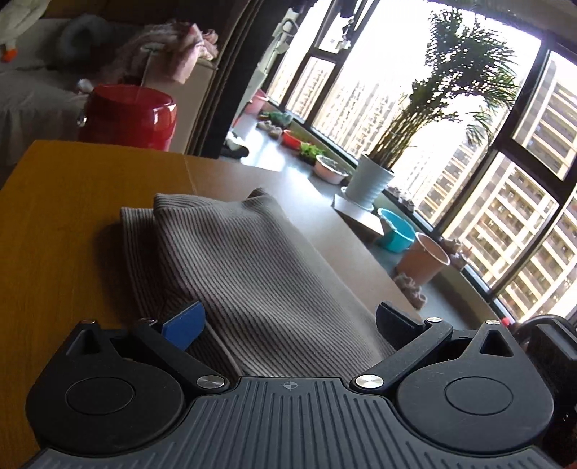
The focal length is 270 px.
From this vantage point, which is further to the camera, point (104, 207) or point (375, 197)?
point (375, 197)

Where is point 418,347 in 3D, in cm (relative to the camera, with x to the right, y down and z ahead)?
(4.1, 3.5, 7.5)

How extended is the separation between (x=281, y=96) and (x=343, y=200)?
2727 mm

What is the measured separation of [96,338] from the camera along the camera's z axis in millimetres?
70

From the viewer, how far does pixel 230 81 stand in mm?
1230

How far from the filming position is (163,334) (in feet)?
0.292

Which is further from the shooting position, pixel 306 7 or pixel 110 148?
pixel 306 7

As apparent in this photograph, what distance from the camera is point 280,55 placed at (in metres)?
3.492

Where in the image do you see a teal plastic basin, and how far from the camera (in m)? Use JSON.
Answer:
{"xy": [396, 231], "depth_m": 1.728}

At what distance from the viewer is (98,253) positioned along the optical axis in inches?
7.98

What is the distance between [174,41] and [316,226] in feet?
2.509

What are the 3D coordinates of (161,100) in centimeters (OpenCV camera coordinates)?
(-31.3, -33.6, 54.4)

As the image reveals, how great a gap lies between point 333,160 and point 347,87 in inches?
35.37

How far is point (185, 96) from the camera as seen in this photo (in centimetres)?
76.5

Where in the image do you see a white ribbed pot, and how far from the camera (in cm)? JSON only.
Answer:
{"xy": [371, 180], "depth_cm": 194.9}

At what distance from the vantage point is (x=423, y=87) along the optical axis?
1.674 m

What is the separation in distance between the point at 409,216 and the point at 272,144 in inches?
59.82

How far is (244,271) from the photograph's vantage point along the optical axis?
0.738 feet

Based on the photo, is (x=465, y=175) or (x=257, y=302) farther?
(x=465, y=175)
